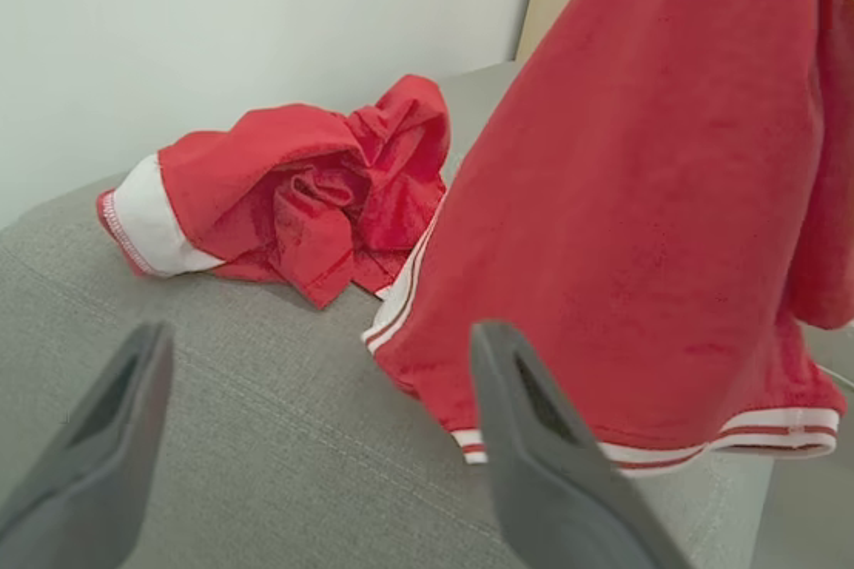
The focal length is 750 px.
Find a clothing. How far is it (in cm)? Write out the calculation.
Pixel: (290, 198)
Edges: (261, 110), (302, 294)
Apparent size = √((302 - 261)² + (294 - 110)²) = 189 px
Physical size ≈ 11.6 cm
Depth = focal length · physical size / apparent size = 750 · 11.6 / 189 = 46.0 cm
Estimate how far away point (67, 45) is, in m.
0.69
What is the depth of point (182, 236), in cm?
44.5
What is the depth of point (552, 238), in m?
0.29
